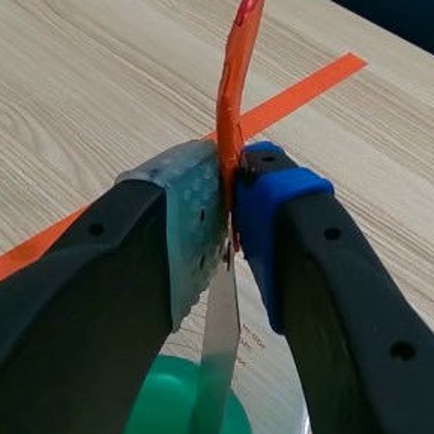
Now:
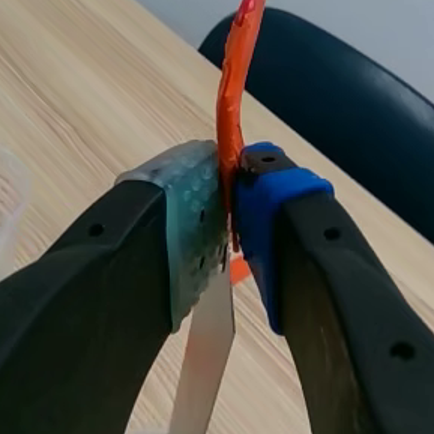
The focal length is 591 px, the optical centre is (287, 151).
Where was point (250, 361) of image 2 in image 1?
hidden
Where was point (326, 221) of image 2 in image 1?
on the gripper
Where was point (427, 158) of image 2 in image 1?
out of view
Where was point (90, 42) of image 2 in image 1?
out of view
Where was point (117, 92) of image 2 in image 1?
out of view
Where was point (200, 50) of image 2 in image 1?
out of view
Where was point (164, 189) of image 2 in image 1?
on the gripper
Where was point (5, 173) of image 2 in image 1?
out of view
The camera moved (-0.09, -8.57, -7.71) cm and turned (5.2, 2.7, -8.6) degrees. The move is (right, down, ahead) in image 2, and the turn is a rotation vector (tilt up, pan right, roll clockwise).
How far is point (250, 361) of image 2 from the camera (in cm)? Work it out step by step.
In image 1: hidden, so can't triangulate
Depth ≈ 42.1 cm
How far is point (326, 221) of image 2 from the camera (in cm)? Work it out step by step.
In image 1: it moves with the camera, so can't triangulate
Depth ≈ 9.4 cm
